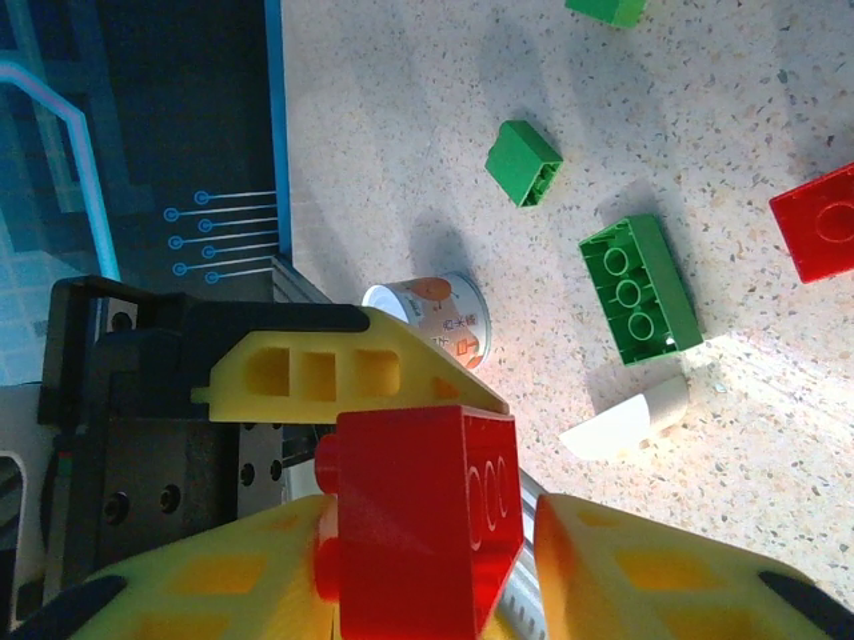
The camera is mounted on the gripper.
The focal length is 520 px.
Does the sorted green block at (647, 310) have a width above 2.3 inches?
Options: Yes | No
No
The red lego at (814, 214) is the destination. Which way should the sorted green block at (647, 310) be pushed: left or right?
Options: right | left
right
